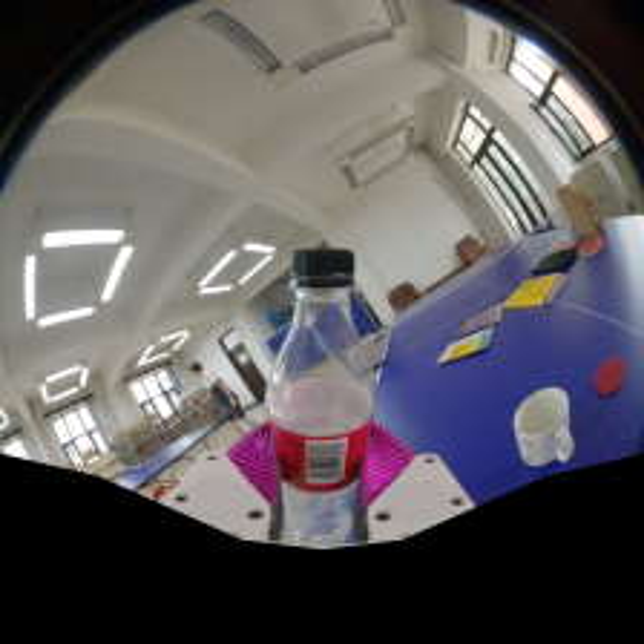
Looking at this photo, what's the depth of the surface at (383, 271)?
6.26m
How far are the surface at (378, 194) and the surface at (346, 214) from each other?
1.02m
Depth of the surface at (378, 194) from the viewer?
5.90m
